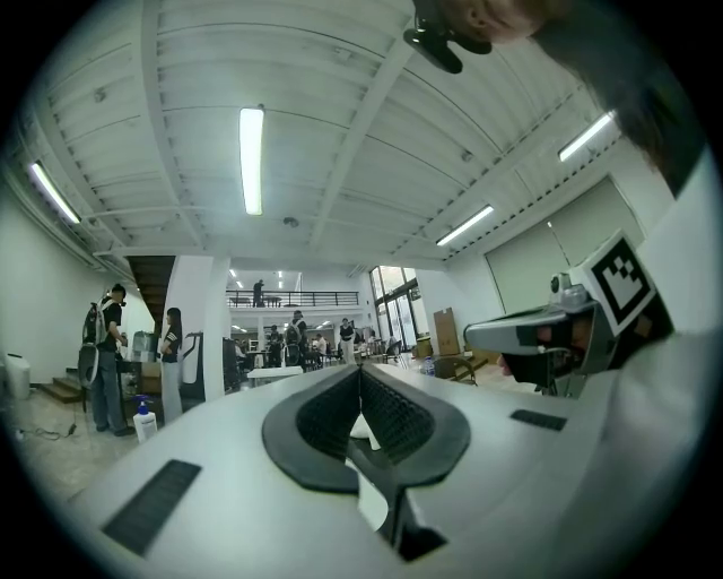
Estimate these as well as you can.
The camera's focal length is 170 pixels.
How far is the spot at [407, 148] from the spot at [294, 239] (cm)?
213.8 cm

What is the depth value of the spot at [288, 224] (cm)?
184.3 cm

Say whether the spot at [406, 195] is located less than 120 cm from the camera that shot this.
nope

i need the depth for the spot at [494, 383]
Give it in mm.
1987 mm

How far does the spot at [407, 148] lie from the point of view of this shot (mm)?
1471 mm

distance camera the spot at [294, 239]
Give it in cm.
272.4 cm

